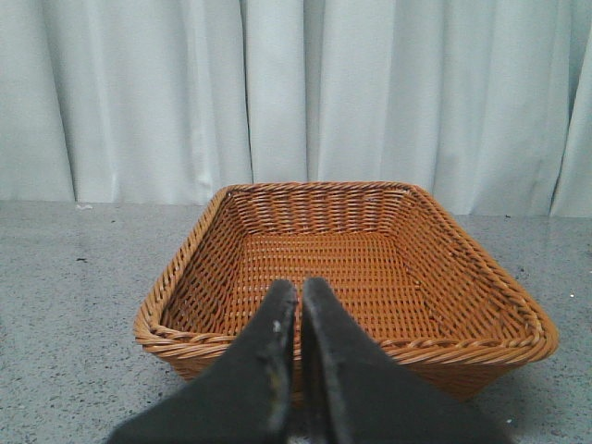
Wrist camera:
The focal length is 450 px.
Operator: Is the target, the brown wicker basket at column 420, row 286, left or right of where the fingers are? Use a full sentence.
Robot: To center on the brown wicker basket, the arm must translate right.
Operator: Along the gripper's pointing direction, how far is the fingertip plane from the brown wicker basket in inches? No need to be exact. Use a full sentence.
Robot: Looking down the gripper's axis, the fingertips are behind the brown wicker basket by 10 in.
